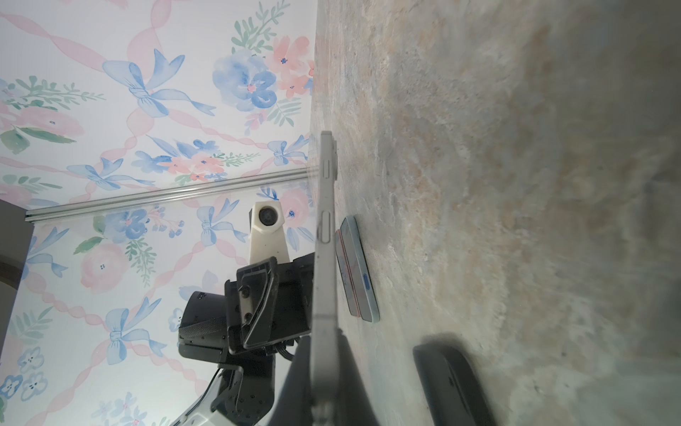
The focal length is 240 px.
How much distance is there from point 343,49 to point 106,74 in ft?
1.540

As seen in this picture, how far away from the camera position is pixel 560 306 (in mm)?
98

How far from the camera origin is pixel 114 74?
461 mm

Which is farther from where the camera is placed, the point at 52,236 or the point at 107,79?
the point at 52,236

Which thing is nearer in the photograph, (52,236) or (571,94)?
(571,94)

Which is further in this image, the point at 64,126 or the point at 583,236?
the point at 64,126

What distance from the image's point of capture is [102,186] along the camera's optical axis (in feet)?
2.490

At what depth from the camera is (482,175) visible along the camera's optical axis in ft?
0.409

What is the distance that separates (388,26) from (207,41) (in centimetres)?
39.3

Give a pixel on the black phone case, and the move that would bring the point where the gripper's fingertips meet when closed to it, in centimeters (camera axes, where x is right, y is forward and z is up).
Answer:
[453, 387], offset (9.7, 7.9, -6.8)

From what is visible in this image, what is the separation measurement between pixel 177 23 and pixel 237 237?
1.921ft

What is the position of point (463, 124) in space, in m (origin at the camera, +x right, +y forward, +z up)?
(0.078, 0.133, 0.047)

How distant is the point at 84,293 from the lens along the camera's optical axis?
28.93 inches

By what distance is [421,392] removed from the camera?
0.234 m

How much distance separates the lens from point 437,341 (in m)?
0.193

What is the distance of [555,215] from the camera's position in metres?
0.094

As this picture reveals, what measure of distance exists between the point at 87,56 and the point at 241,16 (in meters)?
0.284

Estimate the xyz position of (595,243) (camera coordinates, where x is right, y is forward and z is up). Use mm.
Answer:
(96, 83, -10)
